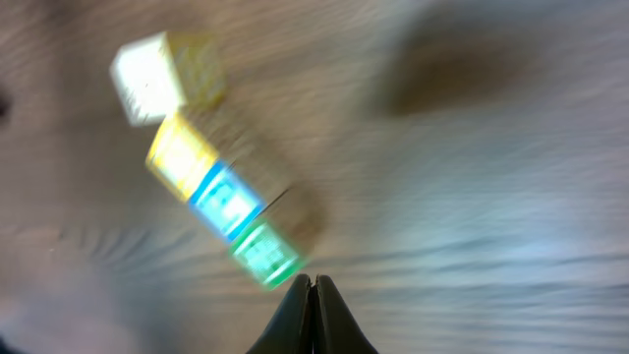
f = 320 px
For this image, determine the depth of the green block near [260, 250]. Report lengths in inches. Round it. 6 in
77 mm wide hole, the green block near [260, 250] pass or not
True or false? true
